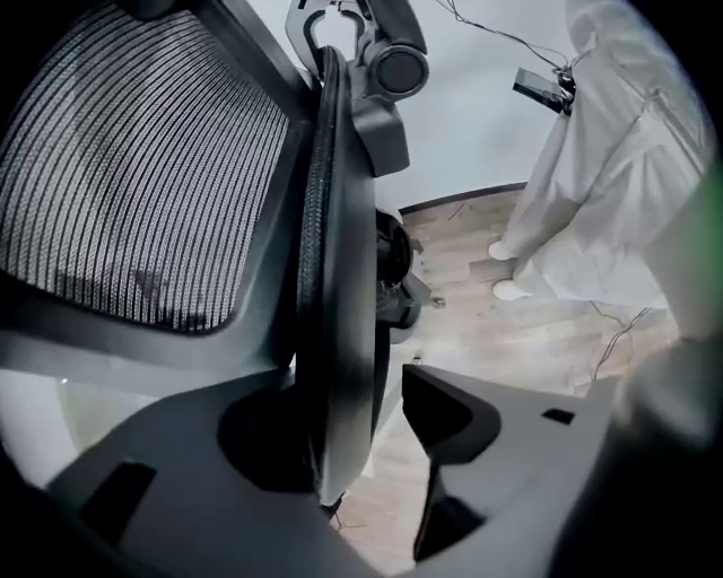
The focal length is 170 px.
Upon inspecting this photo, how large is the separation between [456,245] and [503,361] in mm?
699

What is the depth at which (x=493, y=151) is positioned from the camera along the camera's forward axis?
1.869 ft

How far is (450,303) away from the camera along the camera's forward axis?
89.3 cm

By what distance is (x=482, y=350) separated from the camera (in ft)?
2.547

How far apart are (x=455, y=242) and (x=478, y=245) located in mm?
131

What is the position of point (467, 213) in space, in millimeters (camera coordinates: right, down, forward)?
(627, -441, 880)

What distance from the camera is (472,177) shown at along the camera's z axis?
74.3 centimetres

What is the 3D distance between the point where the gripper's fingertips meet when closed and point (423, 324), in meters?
0.924

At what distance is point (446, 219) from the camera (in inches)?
36.92

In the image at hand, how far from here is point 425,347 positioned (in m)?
0.927

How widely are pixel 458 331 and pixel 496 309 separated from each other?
0.787 feet

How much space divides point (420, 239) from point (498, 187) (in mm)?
581

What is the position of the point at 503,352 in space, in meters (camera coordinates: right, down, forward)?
(0.749, 0.349, 0.721)

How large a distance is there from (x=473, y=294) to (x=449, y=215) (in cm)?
49.8

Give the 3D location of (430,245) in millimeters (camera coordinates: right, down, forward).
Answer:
(415, -254, 974)

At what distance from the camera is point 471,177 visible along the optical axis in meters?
0.743

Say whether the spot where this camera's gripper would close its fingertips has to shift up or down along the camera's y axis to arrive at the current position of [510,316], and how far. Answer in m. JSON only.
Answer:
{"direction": "down", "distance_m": 0.102}

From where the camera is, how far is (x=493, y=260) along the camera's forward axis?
80.0 cm

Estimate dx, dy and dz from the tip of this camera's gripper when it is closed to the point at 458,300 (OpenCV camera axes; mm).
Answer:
(524, 22, 763)

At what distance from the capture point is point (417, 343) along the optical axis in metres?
0.950

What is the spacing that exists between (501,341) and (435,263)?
569 millimetres
